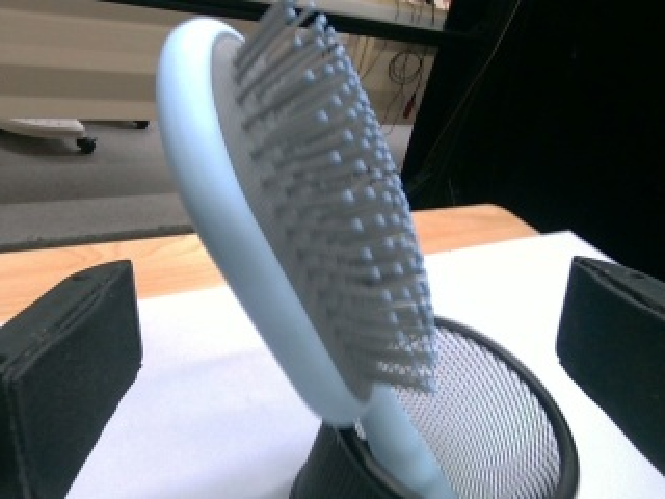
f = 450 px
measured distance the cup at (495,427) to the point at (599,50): 1335 millimetres
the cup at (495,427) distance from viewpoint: 191 millimetres
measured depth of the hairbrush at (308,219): 96 millimetres
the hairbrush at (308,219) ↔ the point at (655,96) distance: 1322 millimetres
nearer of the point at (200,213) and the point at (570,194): the point at (200,213)
